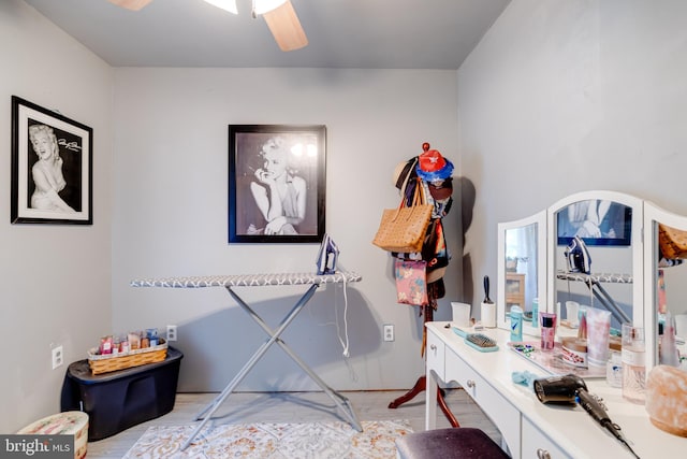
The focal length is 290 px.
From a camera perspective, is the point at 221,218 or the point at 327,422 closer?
the point at 327,422

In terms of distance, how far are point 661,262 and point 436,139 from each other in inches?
63.2

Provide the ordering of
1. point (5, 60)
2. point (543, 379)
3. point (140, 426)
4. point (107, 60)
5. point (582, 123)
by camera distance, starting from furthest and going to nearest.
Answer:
1. point (107, 60)
2. point (140, 426)
3. point (5, 60)
4. point (582, 123)
5. point (543, 379)

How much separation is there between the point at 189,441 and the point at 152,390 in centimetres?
44

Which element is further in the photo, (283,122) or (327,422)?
(283,122)

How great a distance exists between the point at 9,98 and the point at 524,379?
2596mm

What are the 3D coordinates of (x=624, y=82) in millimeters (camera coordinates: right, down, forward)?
(941, -493, 958)

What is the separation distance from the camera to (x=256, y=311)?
2.11 meters

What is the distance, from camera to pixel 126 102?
212 cm

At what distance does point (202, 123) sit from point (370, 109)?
4.15ft

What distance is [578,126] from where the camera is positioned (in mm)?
1145

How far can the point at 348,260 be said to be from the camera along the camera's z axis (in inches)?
84.4

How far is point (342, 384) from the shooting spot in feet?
6.93

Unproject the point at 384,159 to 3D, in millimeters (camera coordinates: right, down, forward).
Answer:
(312, -526, 2154)

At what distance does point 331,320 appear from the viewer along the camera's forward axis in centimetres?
213

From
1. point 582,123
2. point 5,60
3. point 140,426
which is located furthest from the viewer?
point 140,426

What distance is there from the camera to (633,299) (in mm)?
815

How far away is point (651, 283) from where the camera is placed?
0.78 m

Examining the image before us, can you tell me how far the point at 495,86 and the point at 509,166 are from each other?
51 cm

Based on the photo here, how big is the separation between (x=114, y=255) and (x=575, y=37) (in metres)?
2.96

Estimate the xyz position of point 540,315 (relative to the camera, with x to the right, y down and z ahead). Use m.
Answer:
(0.71, 0.31, 1.04)

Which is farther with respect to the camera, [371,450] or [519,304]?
[371,450]

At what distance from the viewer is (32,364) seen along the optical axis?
5.14 ft
